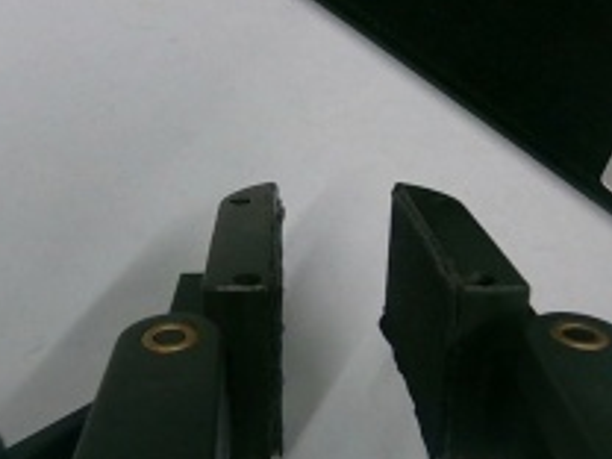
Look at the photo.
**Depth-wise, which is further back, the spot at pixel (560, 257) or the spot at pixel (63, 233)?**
the spot at pixel (560, 257)

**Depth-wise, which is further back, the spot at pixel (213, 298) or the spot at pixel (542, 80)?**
the spot at pixel (542, 80)

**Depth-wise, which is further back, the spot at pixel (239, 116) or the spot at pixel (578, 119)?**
the spot at pixel (578, 119)

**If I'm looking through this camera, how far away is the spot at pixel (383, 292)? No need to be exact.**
0.13 metres

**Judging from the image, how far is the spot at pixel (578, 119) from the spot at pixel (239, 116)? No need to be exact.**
0.08 metres

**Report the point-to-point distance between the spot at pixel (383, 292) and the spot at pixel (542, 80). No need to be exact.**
0.07 metres

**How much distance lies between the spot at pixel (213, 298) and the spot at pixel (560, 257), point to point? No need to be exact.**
0.09 metres

